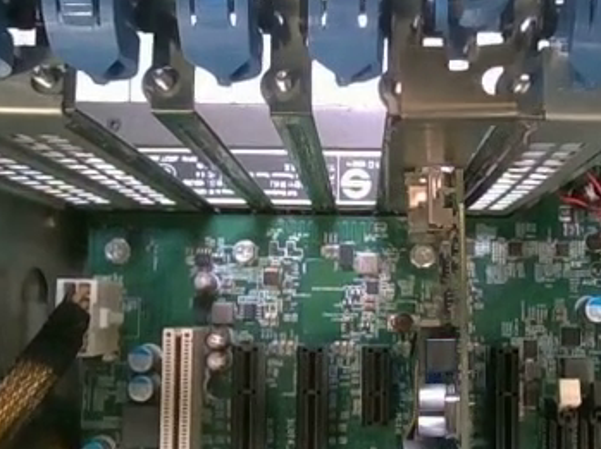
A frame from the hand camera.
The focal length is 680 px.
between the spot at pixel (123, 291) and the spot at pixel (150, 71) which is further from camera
the spot at pixel (123, 291)
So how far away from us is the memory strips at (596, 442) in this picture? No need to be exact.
about 21 cm
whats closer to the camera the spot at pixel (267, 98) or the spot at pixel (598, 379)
the spot at pixel (267, 98)
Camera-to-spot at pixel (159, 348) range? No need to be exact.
about 23 cm
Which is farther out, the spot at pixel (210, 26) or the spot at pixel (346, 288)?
the spot at pixel (346, 288)
